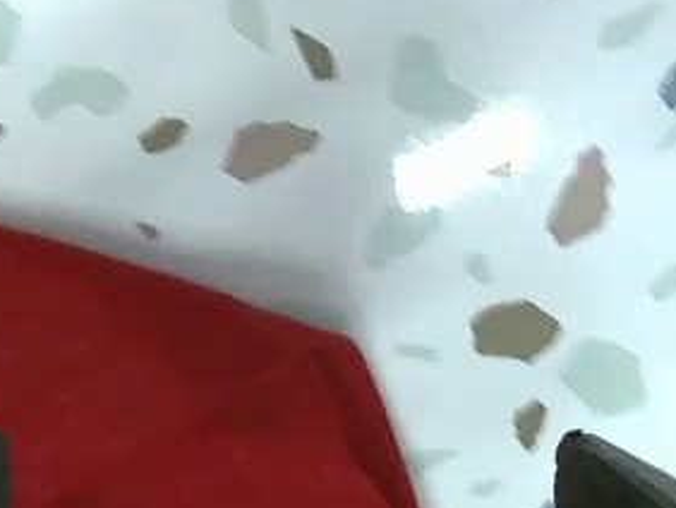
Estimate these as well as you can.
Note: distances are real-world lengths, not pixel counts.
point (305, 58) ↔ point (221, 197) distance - 35 millimetres
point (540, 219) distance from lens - 220 millimetres
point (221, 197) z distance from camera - 208 millimetres
